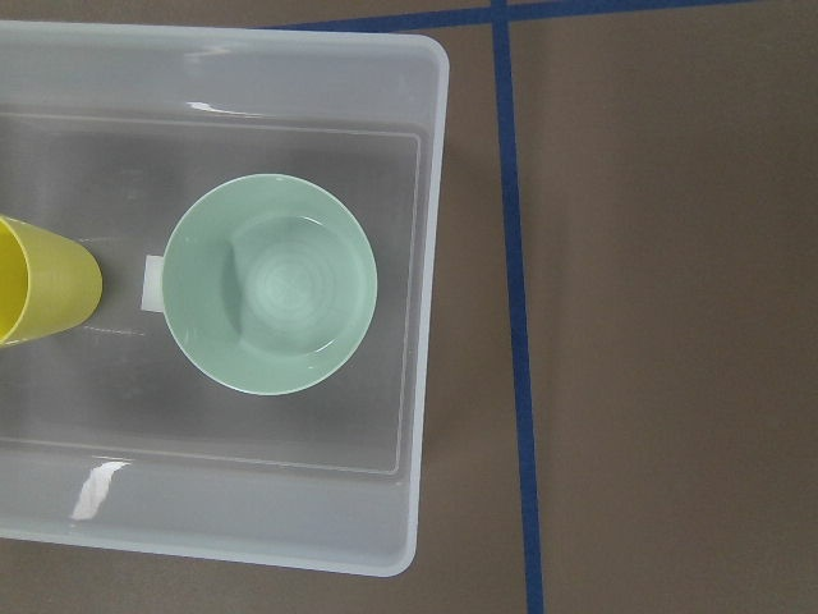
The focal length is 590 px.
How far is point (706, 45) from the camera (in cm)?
35.1
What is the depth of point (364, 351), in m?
0.367
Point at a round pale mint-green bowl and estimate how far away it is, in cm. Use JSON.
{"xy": [271, 285], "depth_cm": 36.8}
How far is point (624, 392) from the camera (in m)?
0.356
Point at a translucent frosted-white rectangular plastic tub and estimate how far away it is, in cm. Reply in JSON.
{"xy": [399, 320], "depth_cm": 36.5}
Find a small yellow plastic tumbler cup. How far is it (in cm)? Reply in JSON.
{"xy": [38, 293], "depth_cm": 30.9}
